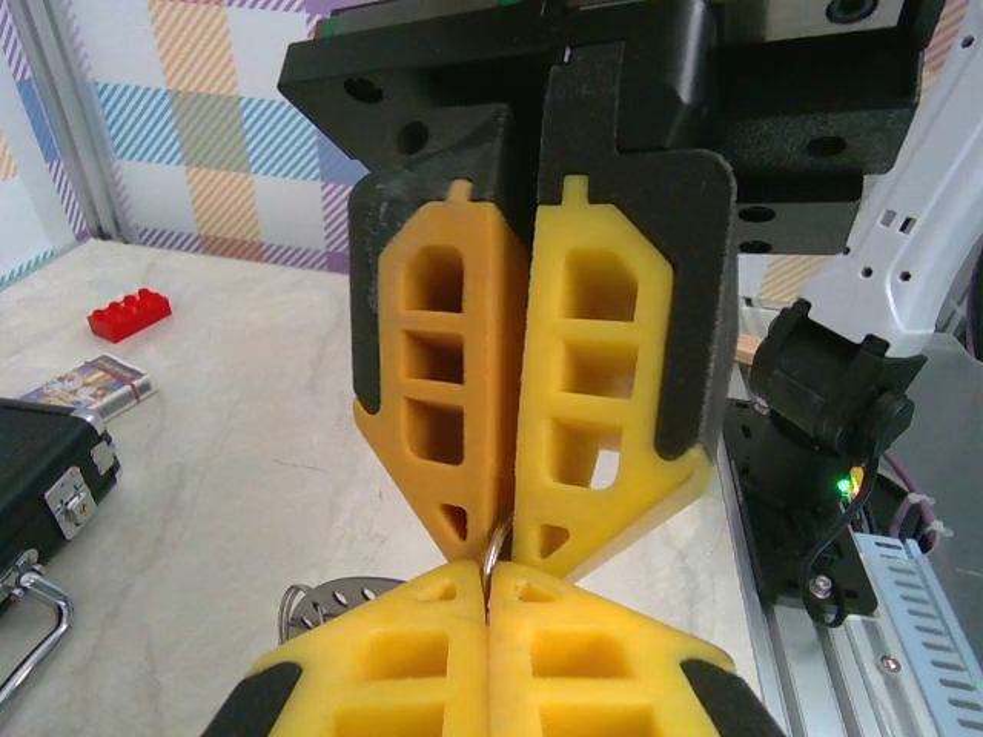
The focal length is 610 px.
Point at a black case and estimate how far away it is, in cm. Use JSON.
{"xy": [46, 441], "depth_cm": 35.8}
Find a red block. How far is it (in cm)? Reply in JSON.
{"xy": [139, 310], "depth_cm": 56.7}
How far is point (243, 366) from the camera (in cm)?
53.6
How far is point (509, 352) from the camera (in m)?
0.092
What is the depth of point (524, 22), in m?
0.086
